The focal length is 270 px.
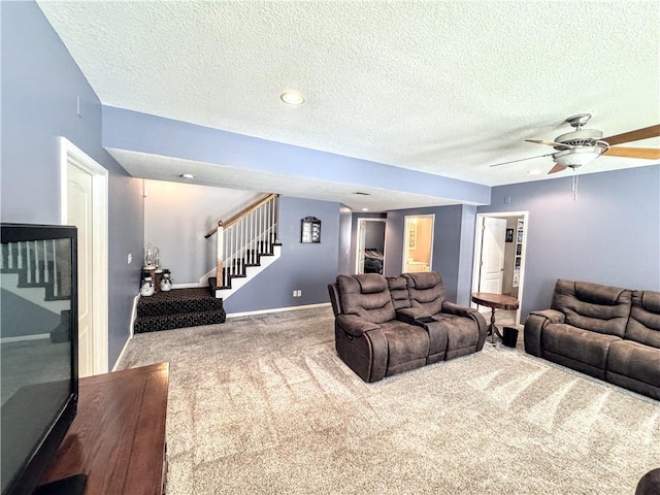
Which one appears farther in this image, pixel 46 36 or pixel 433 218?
pixel 433 218

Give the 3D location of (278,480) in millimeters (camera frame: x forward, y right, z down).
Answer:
(1642, -315, 1434)

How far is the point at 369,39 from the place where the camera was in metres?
1.41

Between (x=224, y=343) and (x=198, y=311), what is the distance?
1125 millimetres

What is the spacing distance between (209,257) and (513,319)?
20.5 feet

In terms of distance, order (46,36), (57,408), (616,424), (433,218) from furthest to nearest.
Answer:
(433,218) > (616,424) > (46,36) > (57,408)

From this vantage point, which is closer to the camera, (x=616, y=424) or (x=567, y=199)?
(x=616, y=424)

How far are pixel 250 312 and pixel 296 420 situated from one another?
10.0 feet

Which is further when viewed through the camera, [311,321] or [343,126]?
[311,321]

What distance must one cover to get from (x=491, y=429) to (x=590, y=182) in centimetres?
385

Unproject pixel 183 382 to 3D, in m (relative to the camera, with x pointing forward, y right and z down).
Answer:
(2.64, -1.46, 1.33)

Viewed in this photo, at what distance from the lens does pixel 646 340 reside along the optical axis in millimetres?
2887

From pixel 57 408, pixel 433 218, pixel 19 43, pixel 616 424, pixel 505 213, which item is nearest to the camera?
pixel 57 408

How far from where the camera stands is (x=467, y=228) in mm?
5309

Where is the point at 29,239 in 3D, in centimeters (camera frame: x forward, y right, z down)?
(73, -83, -2)

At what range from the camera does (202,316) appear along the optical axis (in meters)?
4.27

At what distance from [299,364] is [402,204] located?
3.87 meters

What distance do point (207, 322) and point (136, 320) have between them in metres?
0.97

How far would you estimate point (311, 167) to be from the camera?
3195 millimetres

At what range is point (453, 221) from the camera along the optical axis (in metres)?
5.39

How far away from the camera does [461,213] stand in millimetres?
5215

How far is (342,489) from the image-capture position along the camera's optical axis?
159 centimetres

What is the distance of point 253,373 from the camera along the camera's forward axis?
2.85 m
